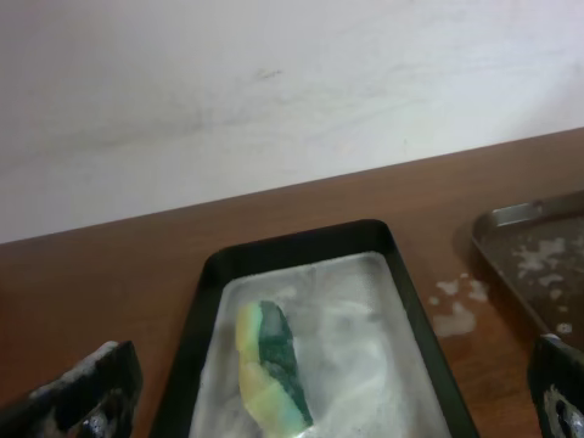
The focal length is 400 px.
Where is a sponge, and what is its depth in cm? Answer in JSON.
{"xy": [269, 382], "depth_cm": 24.1}
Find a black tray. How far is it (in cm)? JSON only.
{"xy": [309, 247], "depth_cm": 41.9}
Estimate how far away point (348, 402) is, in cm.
27.5
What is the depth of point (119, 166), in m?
0.589
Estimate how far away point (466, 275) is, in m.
0.376
